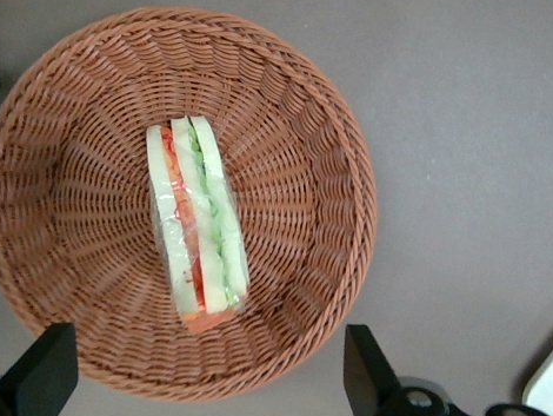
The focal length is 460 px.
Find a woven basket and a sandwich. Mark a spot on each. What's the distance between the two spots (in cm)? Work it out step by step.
Woven basket: pixel (62, 203), depth ~ 37.5 cm
Sandwich: pixel (199, 232), depth ~ 28.8 cm
Offset in the image plane ~ 12.3 cm
Depth offset = 37.5 - 28.8 = 8.7 cm
Total distance = sqrt(offset in the image plane**2 + depth offset**2) = sqrt(12.3**2 + 8.7**2) = 15.1 cm
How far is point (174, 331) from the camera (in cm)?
39.1
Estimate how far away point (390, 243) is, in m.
0.388
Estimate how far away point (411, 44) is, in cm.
36.3
